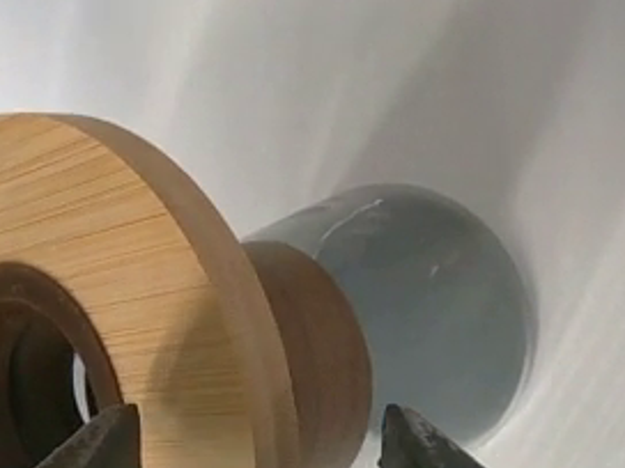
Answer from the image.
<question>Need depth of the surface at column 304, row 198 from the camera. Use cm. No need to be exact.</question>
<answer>31 cm.</answer>
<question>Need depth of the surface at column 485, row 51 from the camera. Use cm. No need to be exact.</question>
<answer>27 cm.</answer>
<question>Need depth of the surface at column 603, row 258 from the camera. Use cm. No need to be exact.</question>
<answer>25 cm.</answer>
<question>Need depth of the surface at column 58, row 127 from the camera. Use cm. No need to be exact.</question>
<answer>16 cm.</answer>
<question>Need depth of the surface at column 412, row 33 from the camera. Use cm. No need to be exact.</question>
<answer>28 cm.</answer>
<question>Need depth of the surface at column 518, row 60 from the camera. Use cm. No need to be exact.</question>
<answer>26 cm.</answer>
